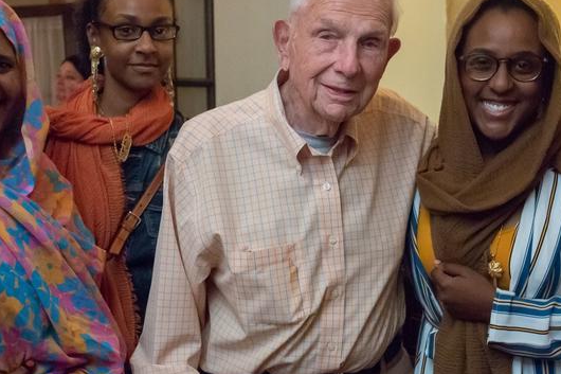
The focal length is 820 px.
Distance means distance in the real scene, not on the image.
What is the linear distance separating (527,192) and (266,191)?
547 mm

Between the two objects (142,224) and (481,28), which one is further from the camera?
(142,224)

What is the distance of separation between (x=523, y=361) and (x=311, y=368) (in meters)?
0.44

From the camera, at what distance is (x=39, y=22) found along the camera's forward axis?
238 inches

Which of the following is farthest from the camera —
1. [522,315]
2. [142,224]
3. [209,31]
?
[209,31]

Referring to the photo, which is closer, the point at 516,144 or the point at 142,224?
the point at 516,144

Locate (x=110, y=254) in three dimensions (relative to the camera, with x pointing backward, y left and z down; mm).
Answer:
(-2090, 432, 172)

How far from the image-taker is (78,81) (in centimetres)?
345

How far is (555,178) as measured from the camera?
166 cm

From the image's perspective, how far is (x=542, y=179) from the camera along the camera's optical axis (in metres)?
1.67

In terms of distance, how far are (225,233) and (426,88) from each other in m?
1.21

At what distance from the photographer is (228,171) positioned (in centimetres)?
182

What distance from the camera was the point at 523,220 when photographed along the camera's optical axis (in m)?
1.65

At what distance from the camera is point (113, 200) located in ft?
6.95

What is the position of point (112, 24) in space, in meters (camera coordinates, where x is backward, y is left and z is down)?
(-2.22, 0.46, -0.44)

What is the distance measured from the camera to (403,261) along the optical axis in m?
1.95

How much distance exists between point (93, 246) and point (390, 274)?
27.8 inches

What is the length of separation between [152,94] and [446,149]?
897 mm

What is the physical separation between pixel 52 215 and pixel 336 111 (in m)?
0.71

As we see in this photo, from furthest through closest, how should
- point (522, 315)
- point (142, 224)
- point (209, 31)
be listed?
1. point (209, 31)
2. point (142, 224)
3. point (522, 315)

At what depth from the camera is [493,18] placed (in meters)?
1.68

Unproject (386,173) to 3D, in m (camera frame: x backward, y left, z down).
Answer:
(-1.92, -0.25, -0.03)

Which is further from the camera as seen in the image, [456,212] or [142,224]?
[142,224]
